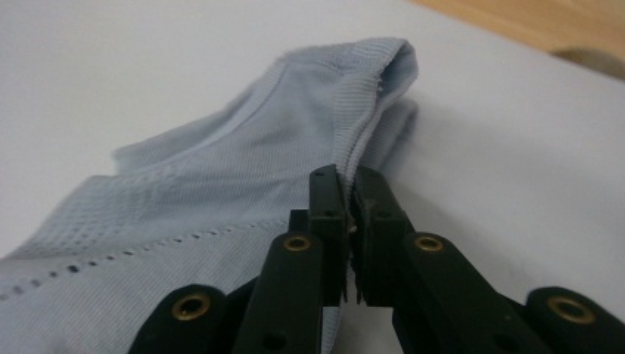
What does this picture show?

A black robotic gripper is holding the edge of a pale blue-grey knitted fabric item on a white surface.

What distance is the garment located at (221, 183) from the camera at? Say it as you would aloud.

one hundred forty-five millimetres

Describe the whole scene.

A light blue-grey piece of knitted fabric with a row of small holes lies on a plain white surface. A black two-jawed gripper with brass-coloured fittings reaches in from the bottom and pinches the fabric's edge. A strip of light brown, wood-like material is visible in the top right corner.

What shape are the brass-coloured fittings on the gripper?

They are round, like small rings.

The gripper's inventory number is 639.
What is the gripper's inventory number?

It is 639.

